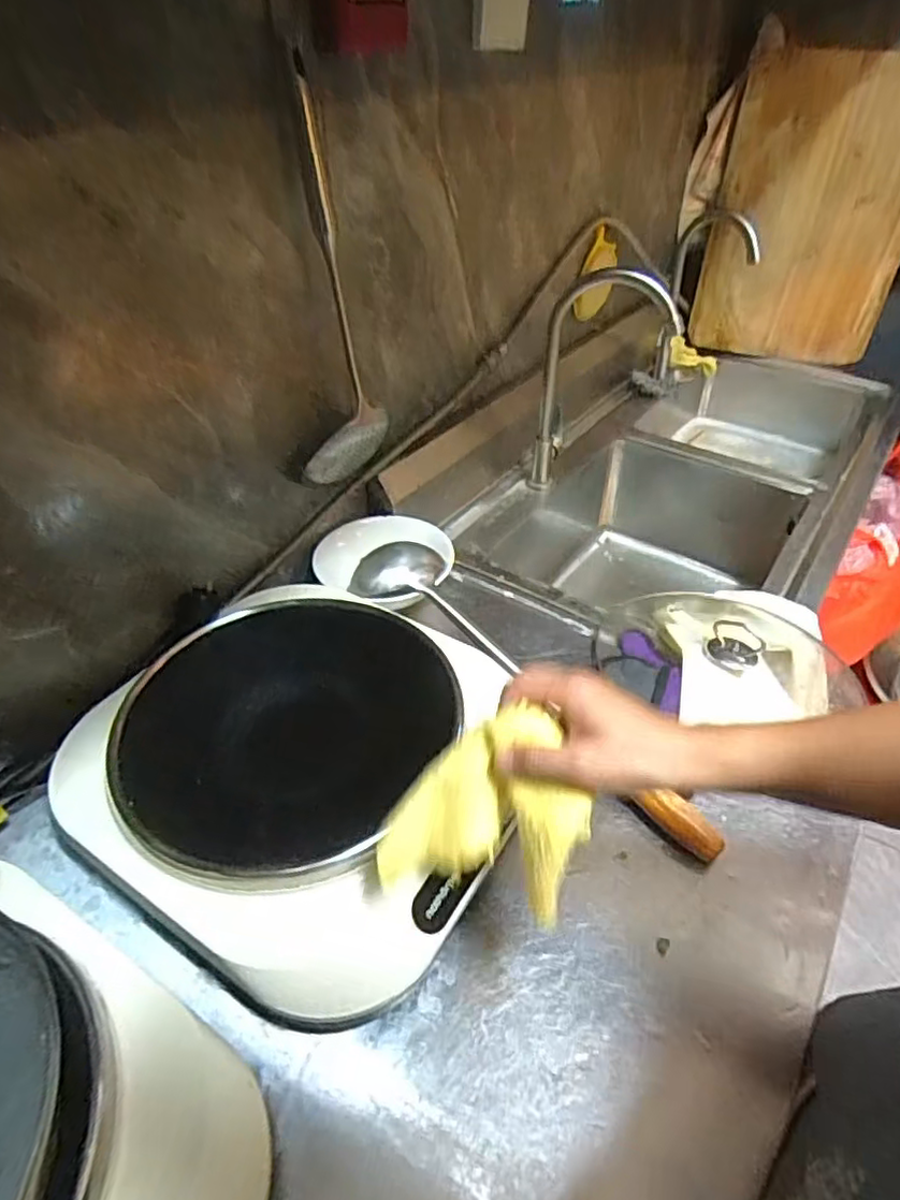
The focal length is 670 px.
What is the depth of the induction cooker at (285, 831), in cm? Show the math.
Opposite edges: (97, 703), (416, 986)
Physical size ≈ 34.5 cm
Size in the image = sqrt((416 - 97)^2 + (986 - 703)^2) = 426 px
Distance from the camera = focal length * physical size / size in the image = 670 * 34.5 / 426 = 54.3 cm
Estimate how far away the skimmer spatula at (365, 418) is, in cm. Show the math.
Opposite edges: (300, 49), (314, 484)
Physical size ≈ 39.9 cm
Size in the image = sqrt((314 - 300)^2 + (484 - 49)^2) = 435 px
Distance from the camera = focal length * physical size / size in the image = 670 * 39.9 / 435 = 61.5 cm
